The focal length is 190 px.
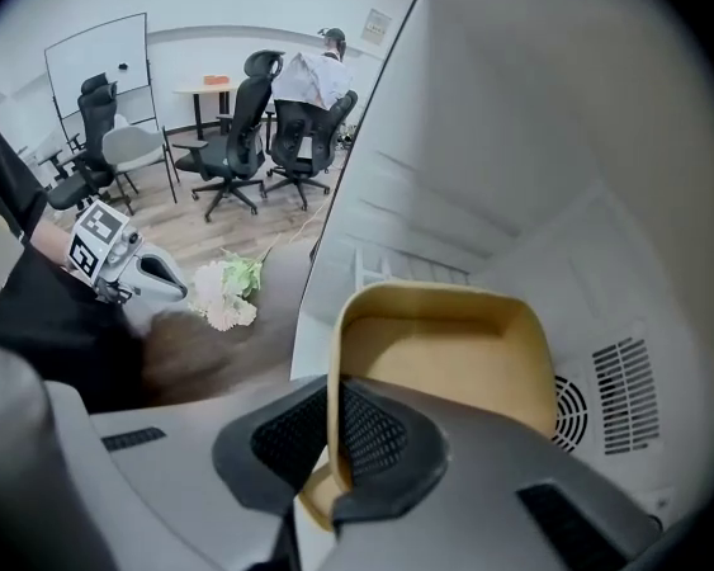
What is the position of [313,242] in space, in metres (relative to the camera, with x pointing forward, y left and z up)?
(0.517, 0.119, 0.119)

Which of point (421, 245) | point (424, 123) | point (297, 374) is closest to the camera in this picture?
point (424, 123)

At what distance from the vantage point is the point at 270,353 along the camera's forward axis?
0.344 metres

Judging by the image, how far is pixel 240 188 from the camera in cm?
149.2

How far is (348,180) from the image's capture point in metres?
0.137

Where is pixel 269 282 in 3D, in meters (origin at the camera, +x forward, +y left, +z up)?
(0.415, 0.202, 0.007)

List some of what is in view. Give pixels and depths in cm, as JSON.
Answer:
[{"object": "container", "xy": [445, 358], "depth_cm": 14.4}]

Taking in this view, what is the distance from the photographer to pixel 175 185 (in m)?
1.261

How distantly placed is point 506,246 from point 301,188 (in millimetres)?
1760

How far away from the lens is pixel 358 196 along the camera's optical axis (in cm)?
14.6

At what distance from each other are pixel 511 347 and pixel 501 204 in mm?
128

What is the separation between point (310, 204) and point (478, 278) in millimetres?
1748

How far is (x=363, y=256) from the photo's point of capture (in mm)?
206

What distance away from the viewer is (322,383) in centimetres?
9.7

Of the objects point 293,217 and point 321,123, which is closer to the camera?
point 321,123

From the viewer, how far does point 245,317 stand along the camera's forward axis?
326 mm

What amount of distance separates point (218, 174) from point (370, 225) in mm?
1399

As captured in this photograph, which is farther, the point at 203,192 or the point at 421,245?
the point at 203,192
